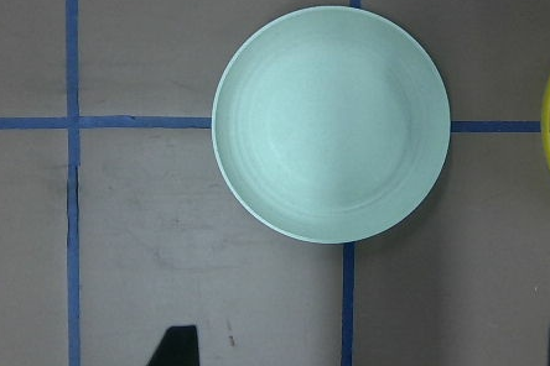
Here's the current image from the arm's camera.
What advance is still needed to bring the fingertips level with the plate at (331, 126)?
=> Close to 347mm.
